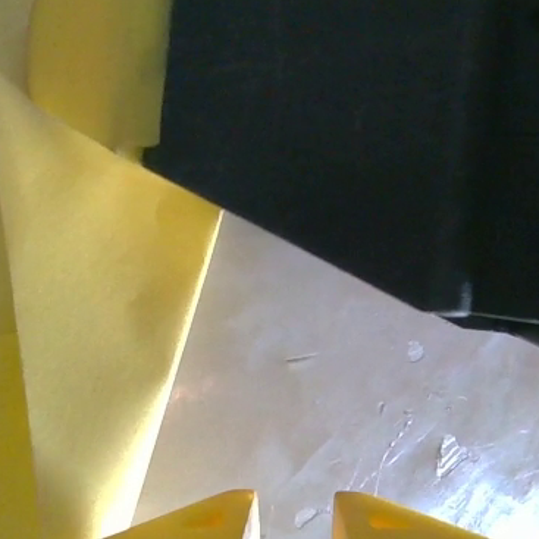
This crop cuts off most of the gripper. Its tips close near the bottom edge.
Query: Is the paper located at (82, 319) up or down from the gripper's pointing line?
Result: up
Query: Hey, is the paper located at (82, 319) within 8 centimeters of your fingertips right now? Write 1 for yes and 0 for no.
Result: 1
